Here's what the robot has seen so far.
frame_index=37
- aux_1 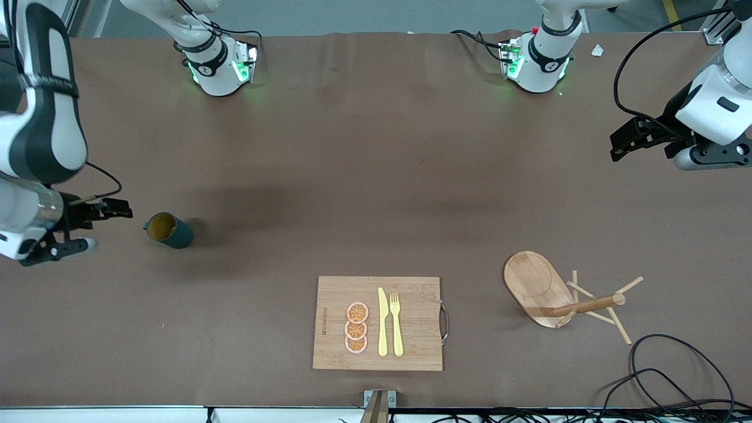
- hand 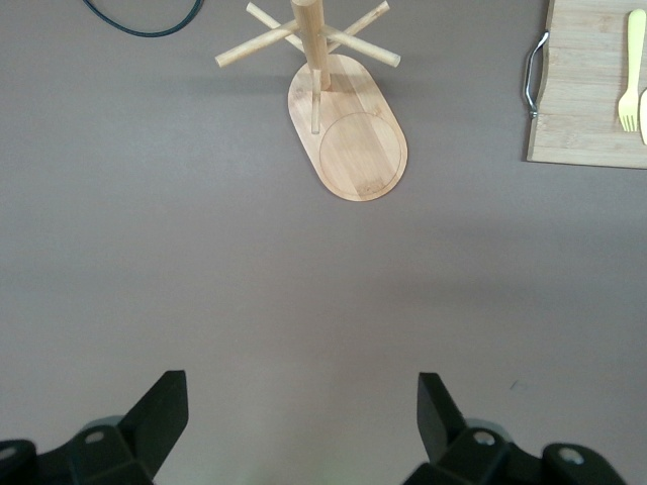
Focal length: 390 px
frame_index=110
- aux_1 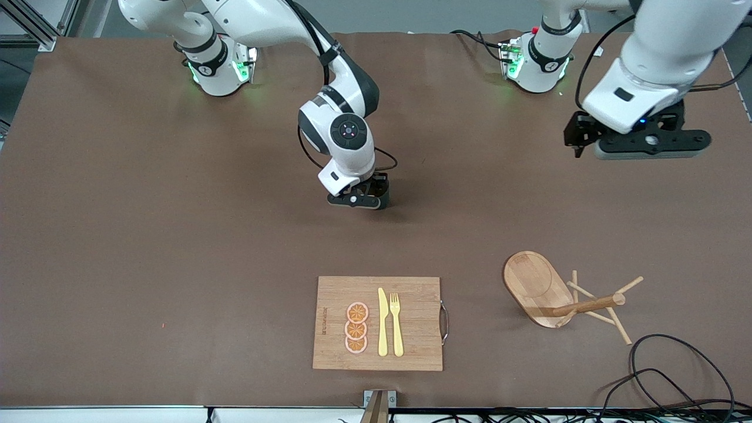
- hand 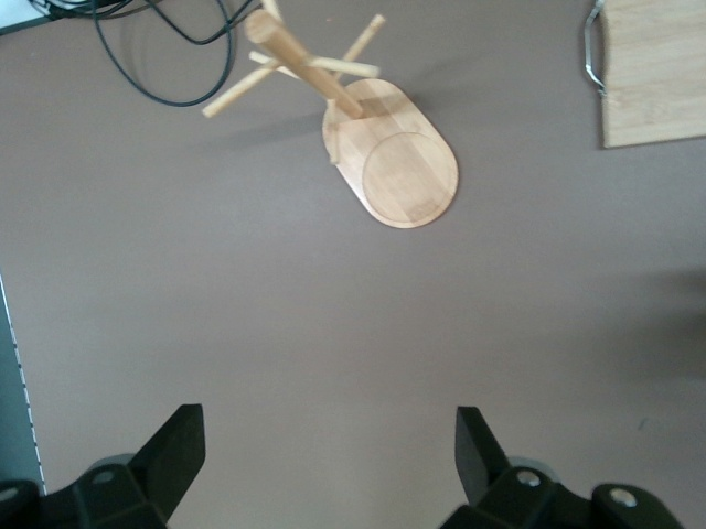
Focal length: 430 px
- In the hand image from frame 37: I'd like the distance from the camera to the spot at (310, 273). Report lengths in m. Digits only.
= 0.617
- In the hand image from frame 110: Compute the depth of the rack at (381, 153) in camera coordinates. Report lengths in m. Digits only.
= 0.583
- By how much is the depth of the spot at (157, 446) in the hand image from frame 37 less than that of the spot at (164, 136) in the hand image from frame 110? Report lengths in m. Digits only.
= 0.542
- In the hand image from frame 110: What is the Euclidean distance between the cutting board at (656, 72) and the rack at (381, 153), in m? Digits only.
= 0.335
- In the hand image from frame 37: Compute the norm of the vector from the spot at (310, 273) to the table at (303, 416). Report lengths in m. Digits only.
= 0.249
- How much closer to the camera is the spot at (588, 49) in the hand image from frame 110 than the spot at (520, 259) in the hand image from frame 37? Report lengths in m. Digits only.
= 0.091
